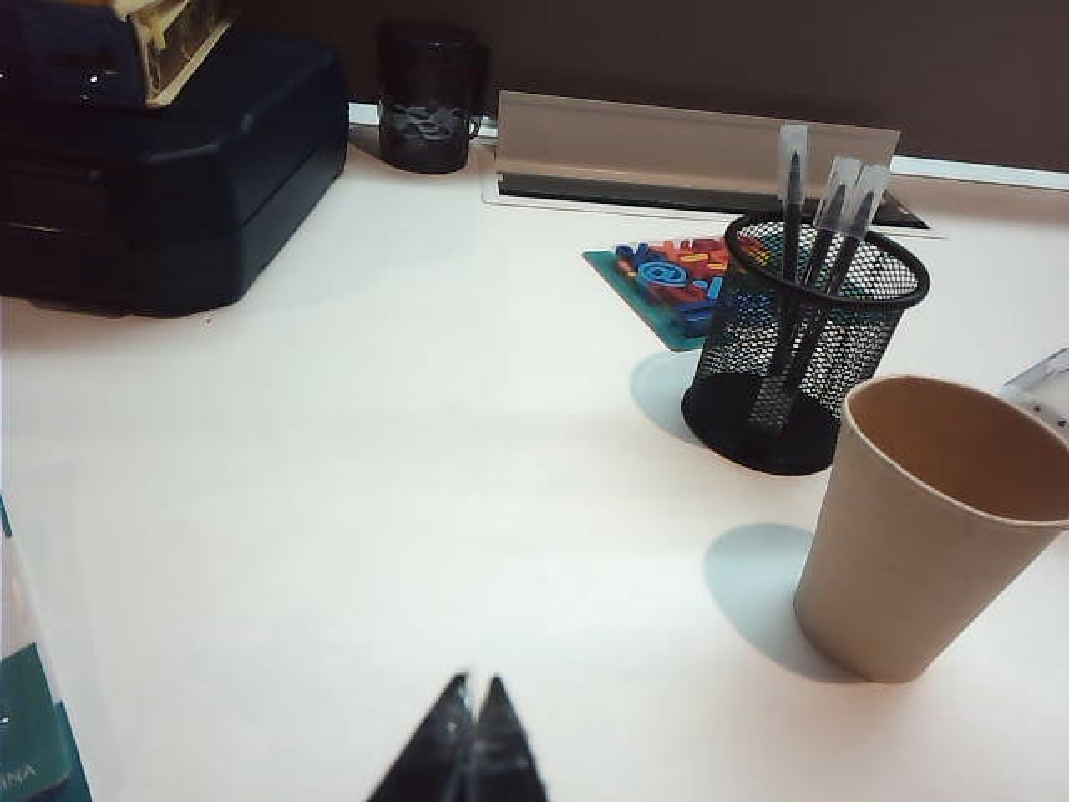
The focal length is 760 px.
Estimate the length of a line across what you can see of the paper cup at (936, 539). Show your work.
Physical size ≈ 10.9 cm
Endpoints: (901, 683), (975, 388)
Size in the image = √((975 - 901)² + (683 - 388)²) = 304 px
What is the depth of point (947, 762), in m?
0.255
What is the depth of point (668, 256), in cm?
52.3
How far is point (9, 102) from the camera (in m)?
0.383
